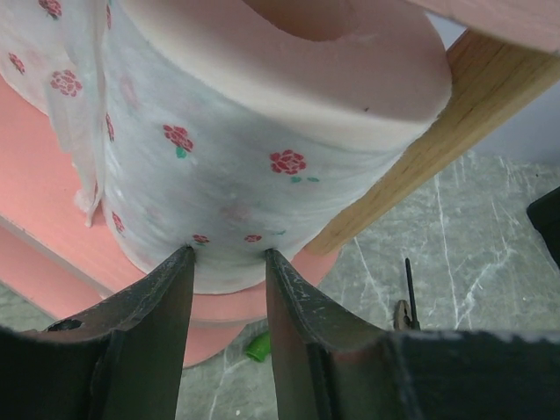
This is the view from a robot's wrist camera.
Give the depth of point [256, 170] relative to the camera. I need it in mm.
103 mm

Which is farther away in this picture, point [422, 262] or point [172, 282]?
Point [422, 262]

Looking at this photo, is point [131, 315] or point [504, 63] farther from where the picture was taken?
Point [504, 63]

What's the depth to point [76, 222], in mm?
165 mm

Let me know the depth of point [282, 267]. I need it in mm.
119 mm

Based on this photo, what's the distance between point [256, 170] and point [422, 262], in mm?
466 mm

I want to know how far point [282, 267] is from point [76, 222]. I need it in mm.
105 mm

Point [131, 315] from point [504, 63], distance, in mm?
119 mm

